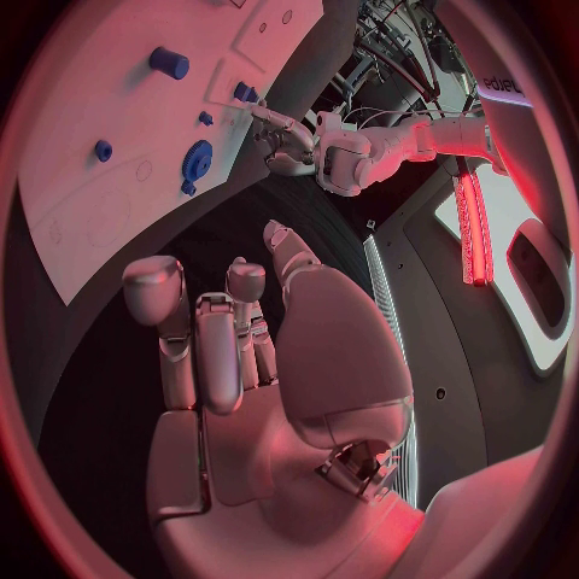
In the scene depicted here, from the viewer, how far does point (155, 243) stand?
0.256 m

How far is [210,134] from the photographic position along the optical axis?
20.3 cm

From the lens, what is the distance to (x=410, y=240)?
184.6 centimetres

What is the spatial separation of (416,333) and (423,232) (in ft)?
3.920

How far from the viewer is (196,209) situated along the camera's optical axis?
344mm

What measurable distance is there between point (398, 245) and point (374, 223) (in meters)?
0.930

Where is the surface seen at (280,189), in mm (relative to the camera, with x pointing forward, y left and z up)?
(1574, 46, 831)

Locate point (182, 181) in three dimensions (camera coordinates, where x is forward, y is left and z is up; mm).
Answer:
(220, 173, 147)

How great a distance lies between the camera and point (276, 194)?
147.1cm

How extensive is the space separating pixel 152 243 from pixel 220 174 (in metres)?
0.196

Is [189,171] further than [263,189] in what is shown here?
No

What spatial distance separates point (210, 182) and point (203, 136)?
0.127 meters

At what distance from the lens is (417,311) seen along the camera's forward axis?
4.540ft

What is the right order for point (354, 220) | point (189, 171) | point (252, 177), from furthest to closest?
point (354, 220) > point (252, 177) > point (189, 171)

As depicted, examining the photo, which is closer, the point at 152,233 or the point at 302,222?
the point at 152,233

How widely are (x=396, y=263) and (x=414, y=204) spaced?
1.012 m

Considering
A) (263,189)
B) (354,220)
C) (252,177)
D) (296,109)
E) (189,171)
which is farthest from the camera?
(354,220)

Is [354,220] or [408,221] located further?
[354,220]

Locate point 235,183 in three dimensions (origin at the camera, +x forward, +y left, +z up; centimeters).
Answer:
(47.1, 15.8, 27.4)

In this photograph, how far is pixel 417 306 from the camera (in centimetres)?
140.8

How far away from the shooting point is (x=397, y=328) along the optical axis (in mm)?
1522

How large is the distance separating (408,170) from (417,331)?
2173 mm

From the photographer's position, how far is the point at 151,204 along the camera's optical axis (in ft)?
0.590
